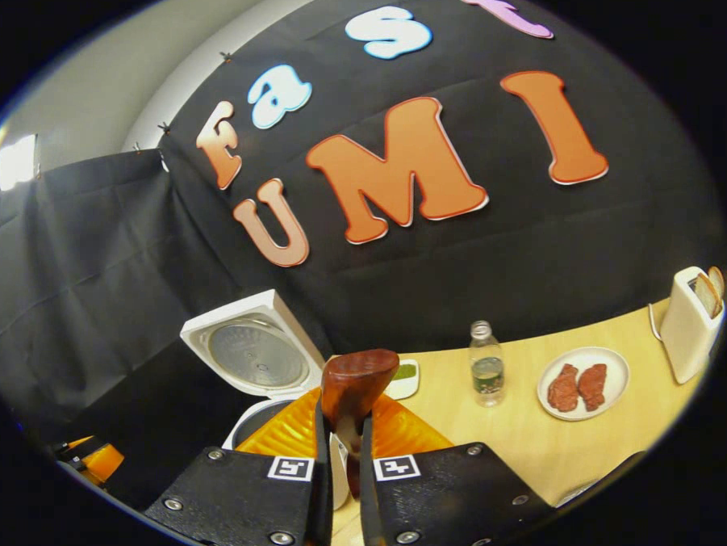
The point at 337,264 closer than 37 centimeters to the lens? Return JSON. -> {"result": false}
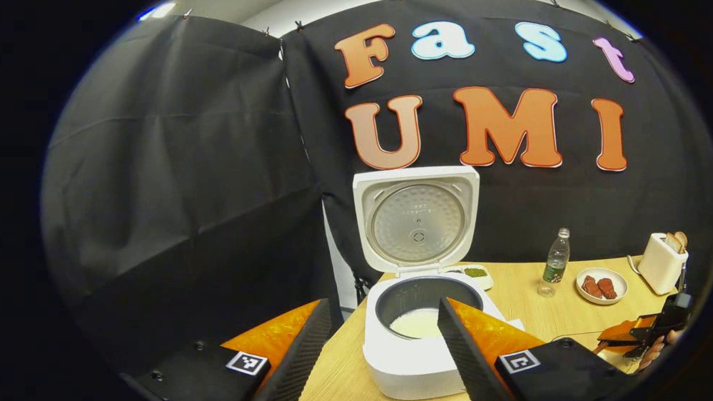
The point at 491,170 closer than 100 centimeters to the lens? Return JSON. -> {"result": true}
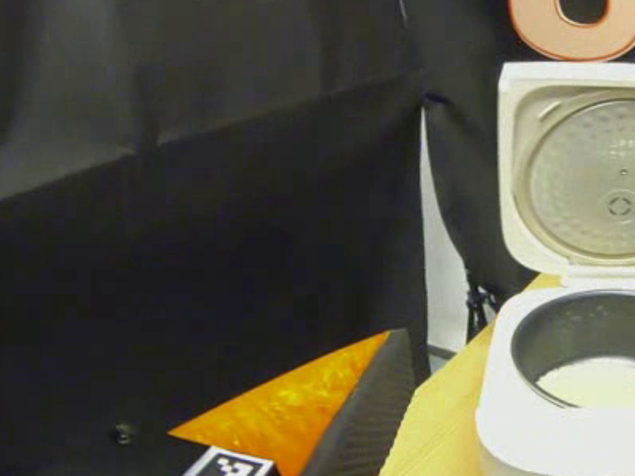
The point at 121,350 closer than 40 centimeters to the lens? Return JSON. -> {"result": false}
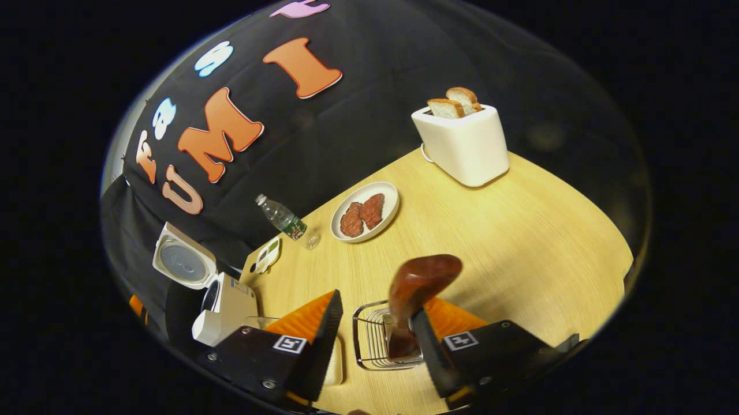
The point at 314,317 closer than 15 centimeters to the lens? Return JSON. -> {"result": true}
